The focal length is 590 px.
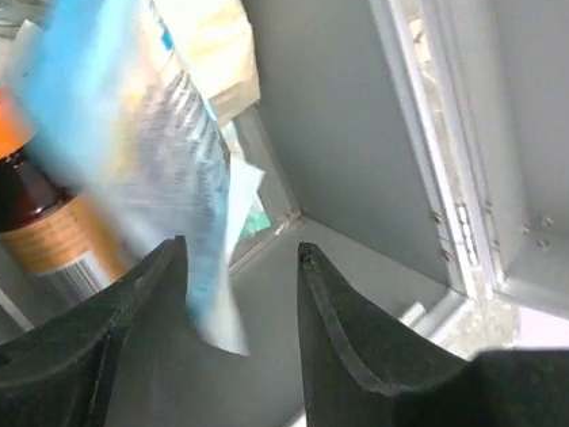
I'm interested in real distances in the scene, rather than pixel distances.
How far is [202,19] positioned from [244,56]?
2.9 centimetres

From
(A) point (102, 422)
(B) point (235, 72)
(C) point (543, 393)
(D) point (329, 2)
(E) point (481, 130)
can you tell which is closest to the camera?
(C) point (543, 393)

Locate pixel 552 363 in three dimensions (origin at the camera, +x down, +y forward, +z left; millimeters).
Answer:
(8, 34, -15)

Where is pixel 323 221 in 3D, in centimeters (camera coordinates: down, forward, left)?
(0.4, 32.1, -2.1)

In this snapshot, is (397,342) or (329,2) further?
(329,2)

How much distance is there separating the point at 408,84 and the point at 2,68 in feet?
0.502

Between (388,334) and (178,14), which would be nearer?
(388,334)

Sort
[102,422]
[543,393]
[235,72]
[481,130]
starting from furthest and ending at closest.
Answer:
[235,72], [481,130], [102,422], [543,393]

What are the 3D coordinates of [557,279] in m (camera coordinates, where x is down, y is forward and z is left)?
(0.027, 0.249, -0.113)

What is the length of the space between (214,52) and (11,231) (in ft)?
0.331

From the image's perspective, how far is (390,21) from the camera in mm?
182

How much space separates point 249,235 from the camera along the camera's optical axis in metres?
0.311

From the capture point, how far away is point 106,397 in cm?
7.6

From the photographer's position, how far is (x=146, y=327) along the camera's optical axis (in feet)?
0.327

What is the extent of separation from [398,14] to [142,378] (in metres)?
0.135

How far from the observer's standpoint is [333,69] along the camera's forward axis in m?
0.223

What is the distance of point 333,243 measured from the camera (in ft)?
1.017

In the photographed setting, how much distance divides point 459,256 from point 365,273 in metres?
0.056

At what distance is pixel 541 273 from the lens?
0.254 meters

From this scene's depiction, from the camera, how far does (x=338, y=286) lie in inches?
4.40

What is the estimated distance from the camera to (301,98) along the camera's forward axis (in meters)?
0.255

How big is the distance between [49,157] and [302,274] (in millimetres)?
121

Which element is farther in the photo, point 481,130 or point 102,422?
point 481,130
